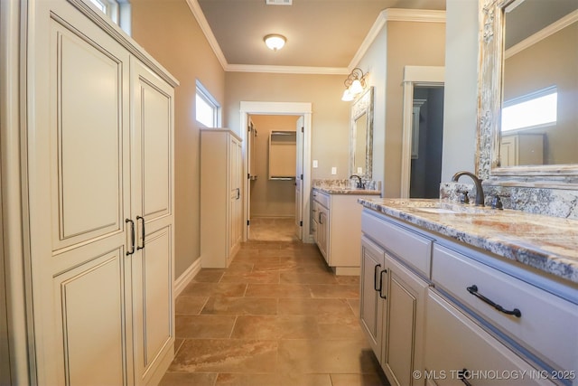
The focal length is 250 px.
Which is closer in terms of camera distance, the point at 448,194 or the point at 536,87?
the point at 536,87

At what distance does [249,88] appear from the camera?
4016 mm

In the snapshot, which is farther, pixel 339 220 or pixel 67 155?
pixel 339 220

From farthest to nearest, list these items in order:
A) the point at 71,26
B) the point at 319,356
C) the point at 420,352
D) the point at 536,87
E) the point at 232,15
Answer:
the point at 232,15 > the point at 319,356 > the point at 536,87 > the point at 420,352 > the point at 71,26

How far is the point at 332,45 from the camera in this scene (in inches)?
129

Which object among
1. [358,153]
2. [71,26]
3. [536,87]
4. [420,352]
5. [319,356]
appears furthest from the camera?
[358,153]

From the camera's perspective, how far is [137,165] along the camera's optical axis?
1.05 metres

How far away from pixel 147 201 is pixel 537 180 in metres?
1.73

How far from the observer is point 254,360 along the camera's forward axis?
4.86 ft

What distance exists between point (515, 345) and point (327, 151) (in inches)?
144

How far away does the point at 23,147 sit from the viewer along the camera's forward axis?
0.60 metres

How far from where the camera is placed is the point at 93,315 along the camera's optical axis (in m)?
0.82

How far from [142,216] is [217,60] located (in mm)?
3155

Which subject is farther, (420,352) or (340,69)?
(340,69)

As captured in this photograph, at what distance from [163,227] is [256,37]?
2.81 metres

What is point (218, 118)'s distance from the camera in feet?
12.2

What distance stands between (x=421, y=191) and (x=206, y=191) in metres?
3.03

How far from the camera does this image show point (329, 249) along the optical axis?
2799 mm

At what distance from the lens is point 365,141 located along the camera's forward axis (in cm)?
325

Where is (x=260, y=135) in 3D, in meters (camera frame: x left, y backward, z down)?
(0.73, -6.39, -1.49)

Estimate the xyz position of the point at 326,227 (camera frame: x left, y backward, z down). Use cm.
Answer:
(-45, -294, 41)

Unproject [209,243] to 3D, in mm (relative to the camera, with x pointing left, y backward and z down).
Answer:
(928, -2910, 594)

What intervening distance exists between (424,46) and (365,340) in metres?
2.86
